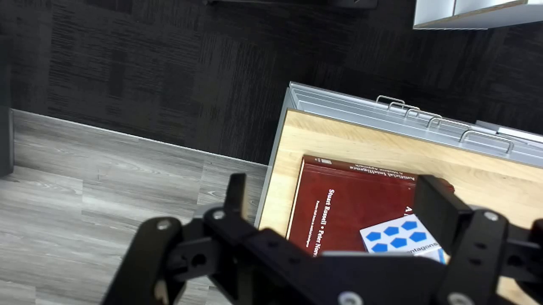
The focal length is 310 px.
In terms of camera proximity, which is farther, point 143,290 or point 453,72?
point 453,72

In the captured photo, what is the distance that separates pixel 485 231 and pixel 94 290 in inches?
79.31

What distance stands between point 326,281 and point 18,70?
1719 mm

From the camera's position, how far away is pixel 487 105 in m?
1.354

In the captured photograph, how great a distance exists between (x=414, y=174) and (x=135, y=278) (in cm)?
50.9

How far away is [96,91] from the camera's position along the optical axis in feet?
4.455

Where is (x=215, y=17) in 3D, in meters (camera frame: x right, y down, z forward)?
(-0.236, -0.550, 1.256)

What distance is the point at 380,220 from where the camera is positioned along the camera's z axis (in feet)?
1.660

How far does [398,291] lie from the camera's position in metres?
0.083

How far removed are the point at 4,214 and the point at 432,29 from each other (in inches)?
85.25

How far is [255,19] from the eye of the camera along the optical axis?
125.6 centimetres

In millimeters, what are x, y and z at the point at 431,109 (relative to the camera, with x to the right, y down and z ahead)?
(688, -190, 1361)

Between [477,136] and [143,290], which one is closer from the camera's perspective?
[143,290]

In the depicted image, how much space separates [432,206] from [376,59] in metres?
1.281

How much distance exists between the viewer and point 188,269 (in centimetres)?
11.3

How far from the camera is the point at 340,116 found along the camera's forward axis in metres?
0.590

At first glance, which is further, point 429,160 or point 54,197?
point 54,197

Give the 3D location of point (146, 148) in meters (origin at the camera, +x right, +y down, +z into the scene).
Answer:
(-0.584, -0.022, 1.430)

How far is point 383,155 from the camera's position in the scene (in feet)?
1.683

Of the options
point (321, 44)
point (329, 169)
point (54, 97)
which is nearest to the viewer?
point (329, 169)

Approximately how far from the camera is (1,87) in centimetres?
130.4

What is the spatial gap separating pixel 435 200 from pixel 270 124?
1.258m

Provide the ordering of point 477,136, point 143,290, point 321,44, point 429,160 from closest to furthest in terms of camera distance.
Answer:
point 143,290, point 429,160, point 477,136, point 321,44
